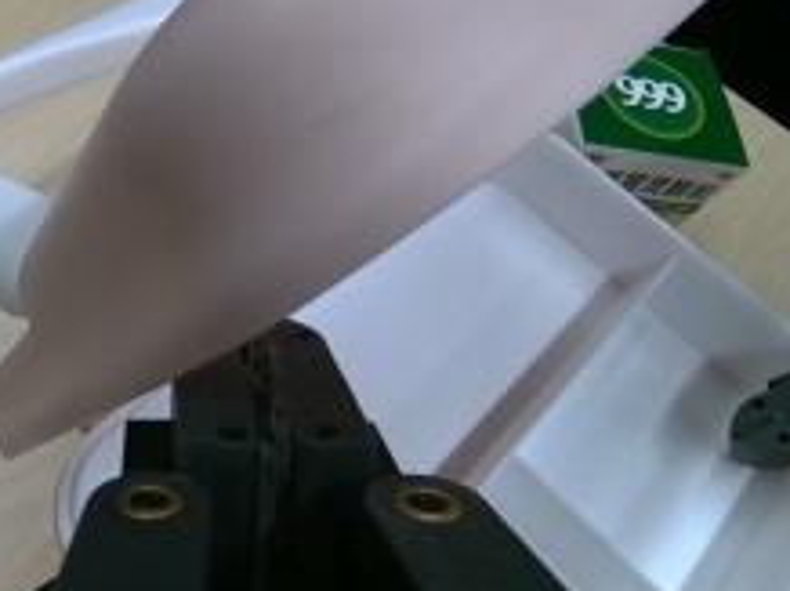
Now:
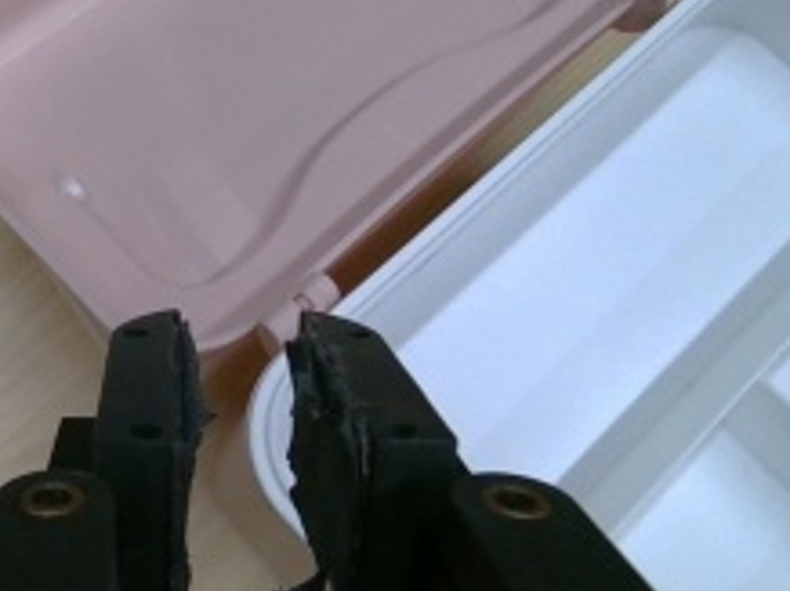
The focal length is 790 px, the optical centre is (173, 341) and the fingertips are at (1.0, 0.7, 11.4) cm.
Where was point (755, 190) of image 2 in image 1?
[516, 309]
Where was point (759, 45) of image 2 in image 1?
[509, 195]
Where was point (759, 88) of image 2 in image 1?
[511, 228]
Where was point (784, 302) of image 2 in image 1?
[545, 402]
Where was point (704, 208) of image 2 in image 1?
[476, 324]
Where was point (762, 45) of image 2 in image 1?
[515, 196]
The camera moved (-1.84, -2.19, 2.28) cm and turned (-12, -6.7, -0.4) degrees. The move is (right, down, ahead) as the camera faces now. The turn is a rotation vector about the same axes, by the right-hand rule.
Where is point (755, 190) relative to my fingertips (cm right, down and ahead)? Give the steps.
Same point in image 1: (516, 309)
Lens distortion: small
Corrected for the turn = (516, 309) rotated by (12, 6.7, 0.4) degrees = (647, 135)
Shift in x = 647 − 755 = -108 px
Pixels from centre = 647 − 173 = 474 px
Depth = (focal length × move right − pixels from centre × move ahead) ÷ shift = (790 × (-1.84) − 474 × 2.28) ÷ (-108) = (-1453.6 − 1080.72) ÷ (-108) = -2534.32 ÷ (-108) = 23.5 cm
Right of the camera ≈ 17.5 cm
Down from the camera ≈ -4.5 cm
From the fingertips = (right, down, depth) − fingertips = (17.5, -4.5, 23.5) − (1.0, 0.7, 11.4) = (16.5, -5.2, 12.1) cm
Is that point where the fingertips would close? no
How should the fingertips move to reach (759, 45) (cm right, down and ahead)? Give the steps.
Same point in image 1: (509, 195)
Lens distortion: small
Corrected for the turn = (509, 195) rotated by (12, 6.7, 0.4) degrees = (654, 2)
Shift in x = 654 − 759 = -105 px
Pixels from centre = 654 − 173 = 481 px
Depth = (focal length × move right − pixels from centre × move ahead) ÷ shift = (790 × (-1.84) − 481 × 2.28) ÷ (-105) = (-1453.6 − 1096.68) ÷ (-105) = -2550.28 ÷ (-105) = 24.3 cm
Right of the camera ≈ 18.2 cm
Down from the camera ≈ -9.2 cm
From the fingertips = (right, down, depth) − fingertips = (18.2, -9.2, 24.3) − (1.0, 0.7, 11.4) = (17.2, -9.9, 12.9) cm
Is that point where the fingertips would close? no
